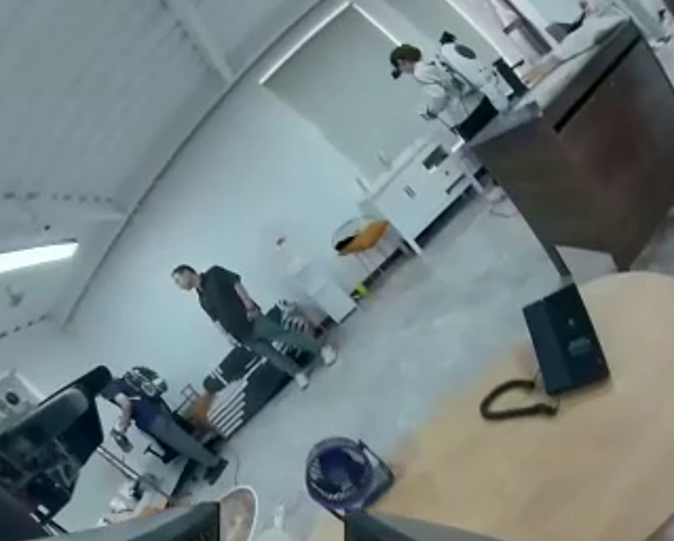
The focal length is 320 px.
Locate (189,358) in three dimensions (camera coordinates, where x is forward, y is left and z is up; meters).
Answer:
(3.633, 1.864, -1.054)

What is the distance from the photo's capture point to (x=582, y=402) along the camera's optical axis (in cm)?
46.2

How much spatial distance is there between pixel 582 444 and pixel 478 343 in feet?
3.828

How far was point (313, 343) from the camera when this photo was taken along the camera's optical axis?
2.902 meters

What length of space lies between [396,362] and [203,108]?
10.277ft

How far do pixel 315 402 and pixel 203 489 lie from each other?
155.0 centimetres

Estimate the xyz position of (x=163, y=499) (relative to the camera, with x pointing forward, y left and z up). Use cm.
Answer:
(255.1, 187.6, -244.3)

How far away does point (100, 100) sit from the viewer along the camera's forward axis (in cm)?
201.8

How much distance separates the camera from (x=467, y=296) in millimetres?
1940

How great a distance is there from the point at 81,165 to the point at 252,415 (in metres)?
3.015

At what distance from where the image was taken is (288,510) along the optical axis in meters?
1.431

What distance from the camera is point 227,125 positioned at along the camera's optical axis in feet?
11.164

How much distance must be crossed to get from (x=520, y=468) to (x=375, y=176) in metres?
3.475

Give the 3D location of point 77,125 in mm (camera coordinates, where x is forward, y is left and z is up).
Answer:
(1965, 1886, 1229)

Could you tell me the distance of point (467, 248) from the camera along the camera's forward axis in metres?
2.511

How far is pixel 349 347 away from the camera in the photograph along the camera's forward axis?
272.6 cm

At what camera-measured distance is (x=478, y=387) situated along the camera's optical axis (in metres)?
0.677

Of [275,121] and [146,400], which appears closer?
[146,400]

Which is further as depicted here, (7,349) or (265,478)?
(7,349)

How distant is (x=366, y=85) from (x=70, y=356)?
4.865 m

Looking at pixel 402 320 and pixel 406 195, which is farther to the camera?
pixel 406 195
